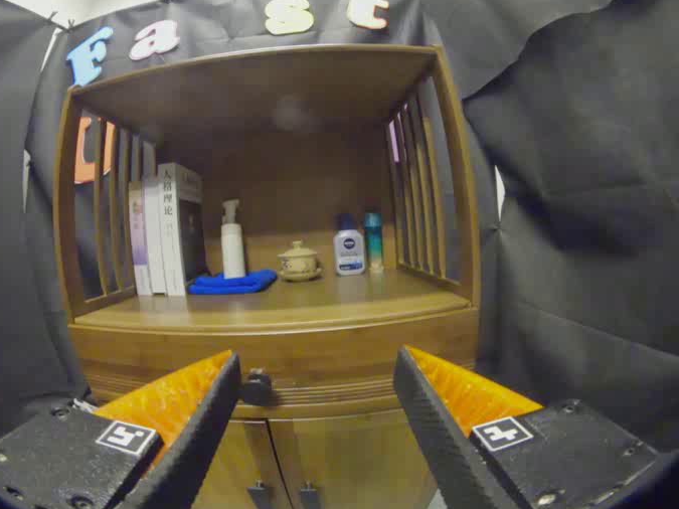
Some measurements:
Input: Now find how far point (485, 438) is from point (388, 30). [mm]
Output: The distance is about 1509mm.
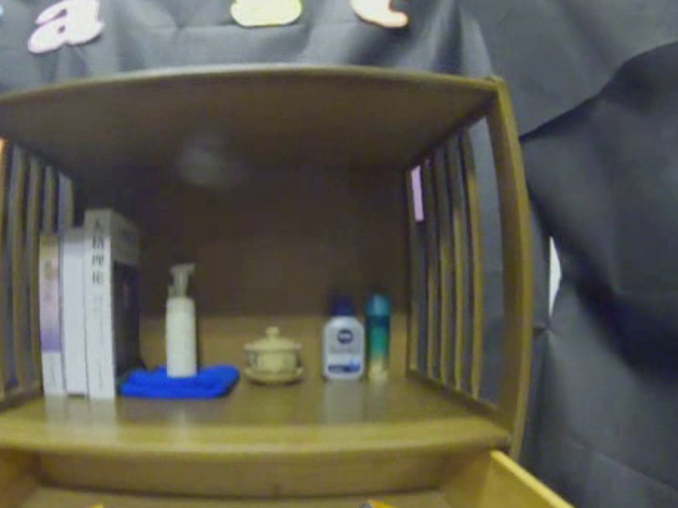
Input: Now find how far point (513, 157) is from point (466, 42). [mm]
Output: The distance is about 1098mm.
